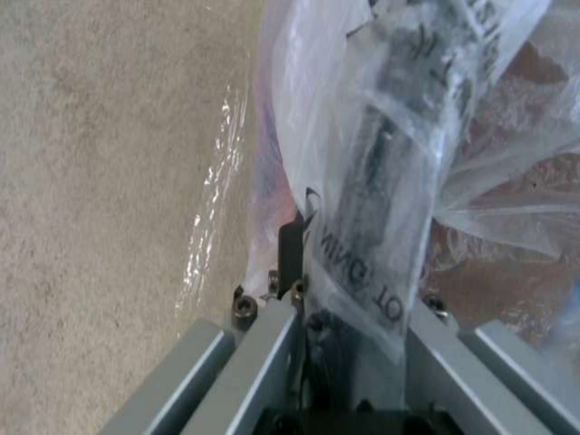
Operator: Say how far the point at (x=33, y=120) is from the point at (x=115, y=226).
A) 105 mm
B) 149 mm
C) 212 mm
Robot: B
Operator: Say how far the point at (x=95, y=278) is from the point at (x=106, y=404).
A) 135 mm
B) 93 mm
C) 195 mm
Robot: A
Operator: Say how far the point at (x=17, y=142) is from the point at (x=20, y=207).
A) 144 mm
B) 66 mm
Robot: B
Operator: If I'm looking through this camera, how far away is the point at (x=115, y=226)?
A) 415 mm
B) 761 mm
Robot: A
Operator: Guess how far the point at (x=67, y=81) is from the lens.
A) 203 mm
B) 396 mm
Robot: B
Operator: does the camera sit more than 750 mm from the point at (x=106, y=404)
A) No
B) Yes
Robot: A
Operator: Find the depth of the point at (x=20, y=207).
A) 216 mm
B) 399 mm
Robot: B
